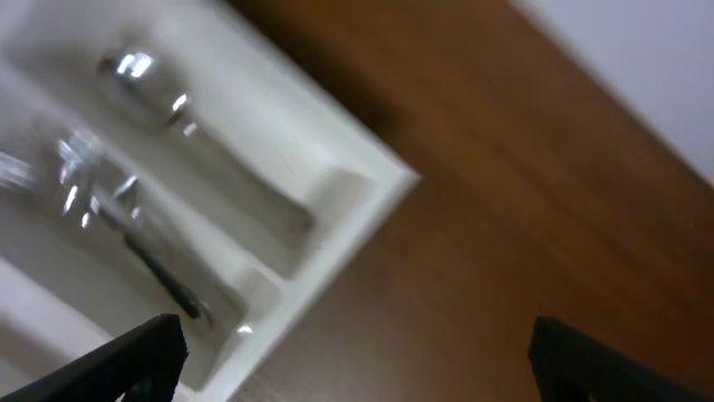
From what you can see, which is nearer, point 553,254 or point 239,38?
point 239,38

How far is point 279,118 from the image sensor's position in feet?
0.98

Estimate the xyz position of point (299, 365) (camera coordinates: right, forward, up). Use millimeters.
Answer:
(-47, 311, -143)

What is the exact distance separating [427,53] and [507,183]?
0.444 feet

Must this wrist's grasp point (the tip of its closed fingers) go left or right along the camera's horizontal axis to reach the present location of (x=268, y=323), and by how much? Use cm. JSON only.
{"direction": "left", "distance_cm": 6.1}

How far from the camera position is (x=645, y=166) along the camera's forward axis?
0.34m

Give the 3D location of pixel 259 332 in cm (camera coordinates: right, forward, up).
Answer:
(-6.7, 25.7, -9.4)

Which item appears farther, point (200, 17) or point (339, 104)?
point (339, 104)

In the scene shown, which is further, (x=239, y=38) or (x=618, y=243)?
(x=618, y=243)

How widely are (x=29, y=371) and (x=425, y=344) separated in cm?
32.4

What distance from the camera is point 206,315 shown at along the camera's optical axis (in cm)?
29.8

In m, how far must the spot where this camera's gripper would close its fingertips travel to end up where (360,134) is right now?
0.18

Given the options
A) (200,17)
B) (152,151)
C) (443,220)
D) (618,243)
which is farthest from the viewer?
(618,243)

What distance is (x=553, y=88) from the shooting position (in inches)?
12.95

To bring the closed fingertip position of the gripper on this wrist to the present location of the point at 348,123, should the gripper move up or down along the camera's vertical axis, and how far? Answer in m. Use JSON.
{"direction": "up", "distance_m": 0.089}

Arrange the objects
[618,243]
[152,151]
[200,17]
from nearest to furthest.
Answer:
[200,17], [152,151], [618,243]

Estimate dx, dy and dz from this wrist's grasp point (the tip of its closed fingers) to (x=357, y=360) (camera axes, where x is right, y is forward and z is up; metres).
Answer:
(0.004, 0.221, -0.105)

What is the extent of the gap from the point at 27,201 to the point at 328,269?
0.796 feet

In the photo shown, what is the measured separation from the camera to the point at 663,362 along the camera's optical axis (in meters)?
0.35

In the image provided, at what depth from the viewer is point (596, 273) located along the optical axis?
338mm

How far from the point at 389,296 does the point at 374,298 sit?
0.01 meters

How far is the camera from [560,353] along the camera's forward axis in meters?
0.08

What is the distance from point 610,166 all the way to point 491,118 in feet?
0.42

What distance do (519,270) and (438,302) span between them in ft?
0.26

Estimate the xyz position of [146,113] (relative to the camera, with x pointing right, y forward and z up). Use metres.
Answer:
(-0.161, 0.280, 0.067)

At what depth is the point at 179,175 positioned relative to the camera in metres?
0.28

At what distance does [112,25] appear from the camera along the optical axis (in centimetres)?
28.1
